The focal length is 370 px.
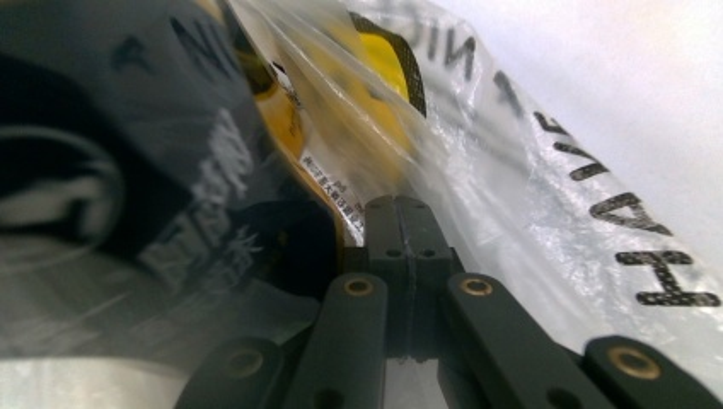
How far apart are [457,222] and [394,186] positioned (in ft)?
0.074

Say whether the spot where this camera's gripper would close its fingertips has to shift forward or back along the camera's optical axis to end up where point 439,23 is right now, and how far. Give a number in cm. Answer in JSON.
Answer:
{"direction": "forward", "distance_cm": 4.8}

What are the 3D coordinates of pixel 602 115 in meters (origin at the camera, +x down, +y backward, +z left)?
(-0.032, -0.133, -0.088)

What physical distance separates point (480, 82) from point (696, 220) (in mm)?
81

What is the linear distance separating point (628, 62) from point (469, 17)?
6.5cm

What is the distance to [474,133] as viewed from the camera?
0.133 meters

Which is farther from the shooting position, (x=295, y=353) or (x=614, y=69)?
(x=614, y=69)

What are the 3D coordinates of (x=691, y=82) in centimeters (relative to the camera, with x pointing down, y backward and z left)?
(-4.4, -13.3, -11.9)

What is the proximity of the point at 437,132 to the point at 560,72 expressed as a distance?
5.6cm

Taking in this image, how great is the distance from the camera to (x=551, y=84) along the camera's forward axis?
14.2 centimetres

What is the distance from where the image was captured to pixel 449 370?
0.072 meters

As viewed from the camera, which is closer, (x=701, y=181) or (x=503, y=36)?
(x=701, y=181)

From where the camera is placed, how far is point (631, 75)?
0.452ft

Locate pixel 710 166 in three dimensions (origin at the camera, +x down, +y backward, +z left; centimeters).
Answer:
(-1.2, -11.9, -11.3)

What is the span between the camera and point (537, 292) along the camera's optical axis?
0.308ft

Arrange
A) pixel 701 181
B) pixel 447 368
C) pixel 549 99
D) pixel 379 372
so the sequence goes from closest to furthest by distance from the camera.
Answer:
pixel 379 372, pixel 447 368, pixel 701 181, pixel 549 99

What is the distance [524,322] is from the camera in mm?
60

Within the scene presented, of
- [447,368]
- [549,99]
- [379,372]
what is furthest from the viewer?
[549,99]

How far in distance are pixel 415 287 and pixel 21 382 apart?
0.387 feet

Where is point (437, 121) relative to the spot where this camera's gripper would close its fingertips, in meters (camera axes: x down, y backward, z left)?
(-0.038, -0.029, -0.020)

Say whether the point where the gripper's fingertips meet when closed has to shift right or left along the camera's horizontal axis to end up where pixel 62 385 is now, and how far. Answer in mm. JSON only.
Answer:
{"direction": "left", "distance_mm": 94}

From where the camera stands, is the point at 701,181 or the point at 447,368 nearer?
the point at 447,368

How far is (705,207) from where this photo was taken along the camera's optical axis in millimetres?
114

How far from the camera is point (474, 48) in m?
0.146

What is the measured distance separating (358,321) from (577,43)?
5.88 inches

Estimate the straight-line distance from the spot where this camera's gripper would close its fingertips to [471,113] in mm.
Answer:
56

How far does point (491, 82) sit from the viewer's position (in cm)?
13.6
